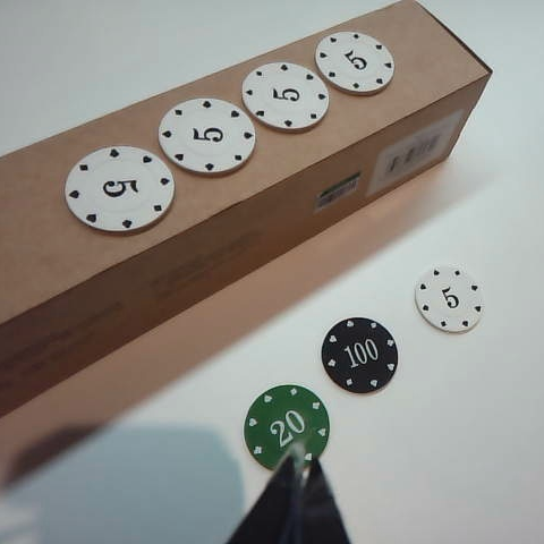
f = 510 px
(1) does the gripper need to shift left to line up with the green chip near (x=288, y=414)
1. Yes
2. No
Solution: 1. Yes
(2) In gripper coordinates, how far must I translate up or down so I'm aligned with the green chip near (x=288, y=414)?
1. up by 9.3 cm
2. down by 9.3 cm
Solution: 2. down by 9.3 cm
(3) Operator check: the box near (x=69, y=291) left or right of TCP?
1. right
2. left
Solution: 2. left
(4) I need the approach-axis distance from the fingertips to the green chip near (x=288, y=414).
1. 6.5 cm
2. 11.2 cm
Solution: 2. 11.2 cm
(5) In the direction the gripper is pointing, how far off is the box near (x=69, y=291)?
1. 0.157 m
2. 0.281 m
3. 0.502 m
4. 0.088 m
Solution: 4. 0.088 m
